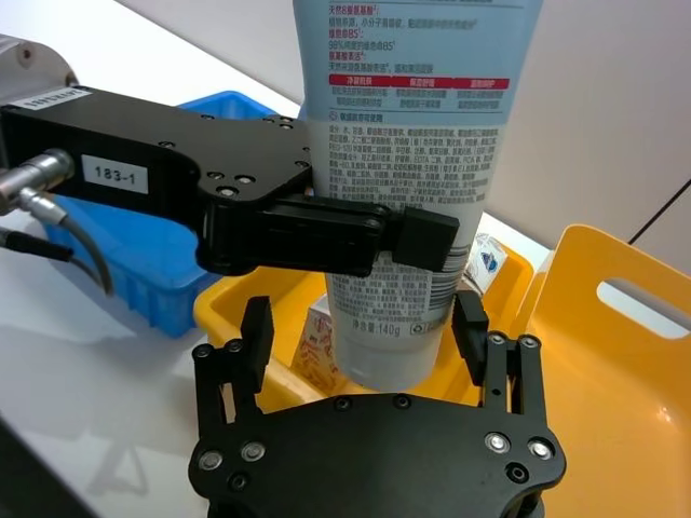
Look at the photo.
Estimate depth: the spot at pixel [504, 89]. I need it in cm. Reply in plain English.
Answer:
The camera is 10.5 cm from the spot at pixel [504, 89].
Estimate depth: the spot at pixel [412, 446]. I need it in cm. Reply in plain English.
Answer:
The camera is 10.8 cm from the spot at pixel [412, 446].
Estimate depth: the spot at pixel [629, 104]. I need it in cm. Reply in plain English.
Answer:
The camera is 39.7 cm from the spot at pixel [629, 104].
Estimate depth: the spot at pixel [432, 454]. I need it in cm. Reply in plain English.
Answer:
The camera is 10.5 cm from the spot at pixel [432, 454].
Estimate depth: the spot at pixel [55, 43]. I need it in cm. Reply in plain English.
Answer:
The camera is 56.8 cm from the spot at pixel [55, 43].
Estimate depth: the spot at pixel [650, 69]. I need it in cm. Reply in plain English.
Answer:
The camera is 37.5 cm from the spot at pixel [650, 69].
